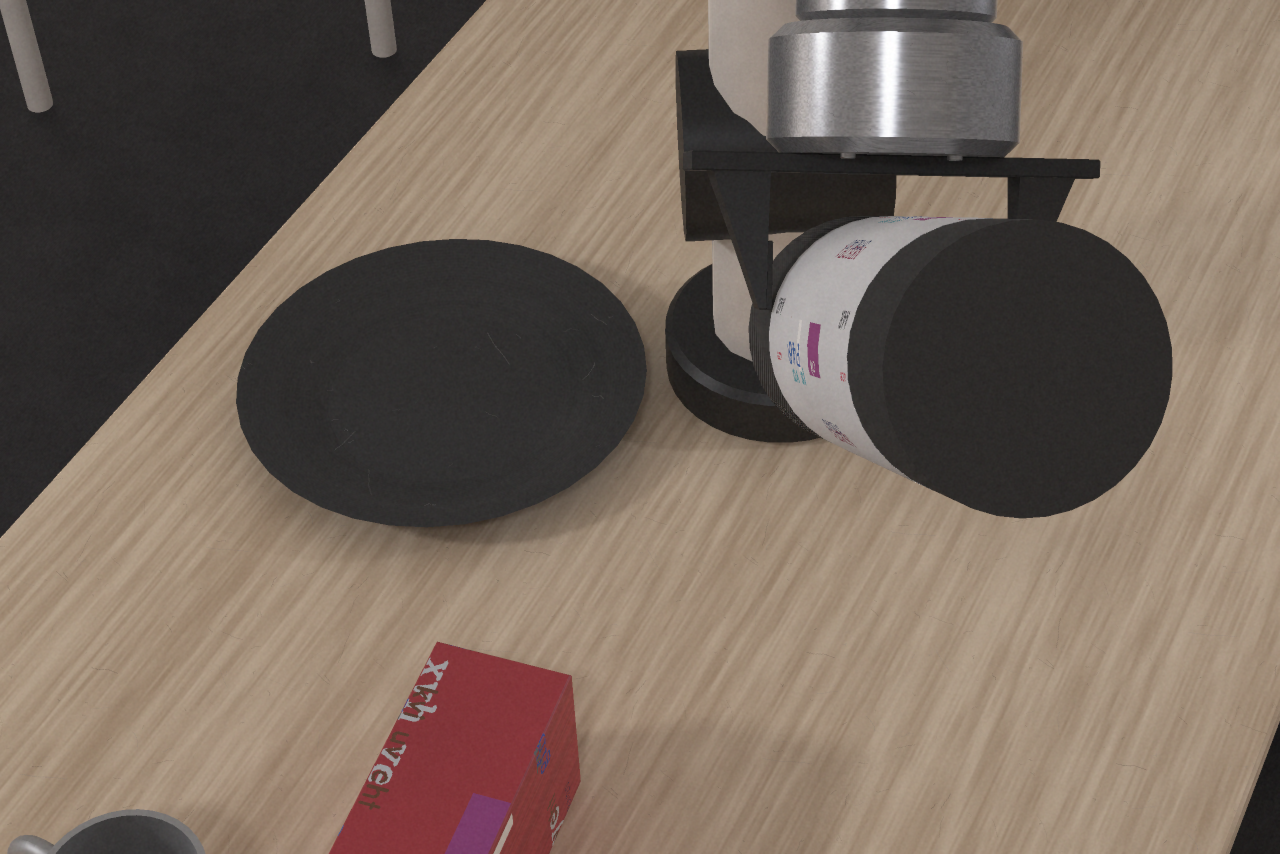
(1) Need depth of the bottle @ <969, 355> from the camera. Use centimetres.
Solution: about 59 cm
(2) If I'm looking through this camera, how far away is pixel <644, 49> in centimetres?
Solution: about 146 cm
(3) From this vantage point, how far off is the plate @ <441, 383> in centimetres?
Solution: about 125 cm
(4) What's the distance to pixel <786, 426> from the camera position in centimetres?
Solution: about 120 cm
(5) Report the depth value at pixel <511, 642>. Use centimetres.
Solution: about 113 cm
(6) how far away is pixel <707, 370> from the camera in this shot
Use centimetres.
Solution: about 121 cm
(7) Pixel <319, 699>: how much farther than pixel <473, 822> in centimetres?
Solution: about 15 cm
